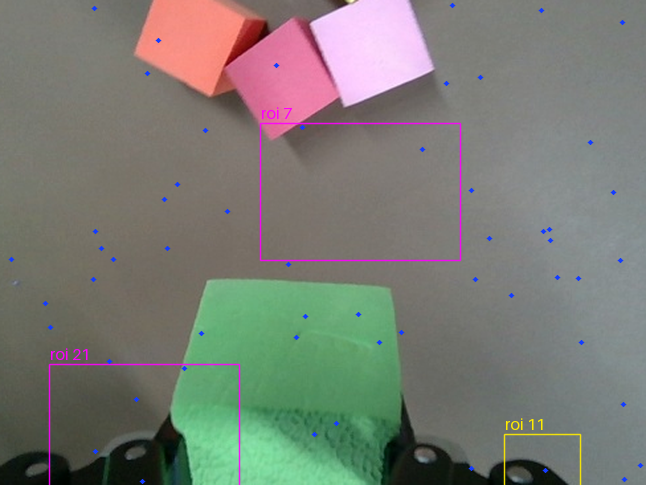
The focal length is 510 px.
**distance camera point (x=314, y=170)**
42.7 cm.

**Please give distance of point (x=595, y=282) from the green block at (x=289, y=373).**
37.8 cm.

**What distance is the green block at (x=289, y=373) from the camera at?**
12.9 cm.

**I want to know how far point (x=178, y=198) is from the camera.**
45.6 cm.

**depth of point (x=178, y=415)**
12.5 cm.

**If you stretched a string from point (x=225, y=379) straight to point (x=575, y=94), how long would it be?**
35.5 cm.

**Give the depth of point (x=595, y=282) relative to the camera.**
42.5 cm.

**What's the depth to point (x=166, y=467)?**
11.7 cm.

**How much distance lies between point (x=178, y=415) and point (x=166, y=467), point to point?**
1.2 cm.

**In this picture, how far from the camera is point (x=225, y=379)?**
12.8 cm.

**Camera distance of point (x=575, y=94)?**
37.5 cm.

